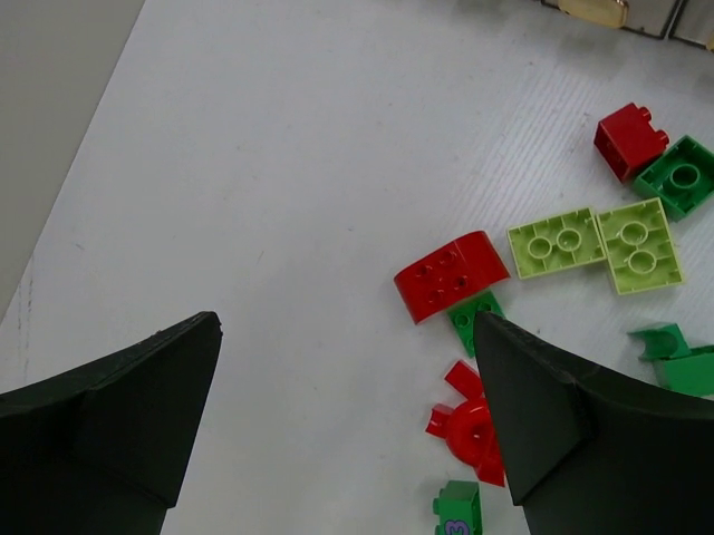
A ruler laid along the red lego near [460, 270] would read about 60 millimeters.
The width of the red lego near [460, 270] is 31 millimeters.
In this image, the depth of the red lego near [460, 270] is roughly 244 millimeters.
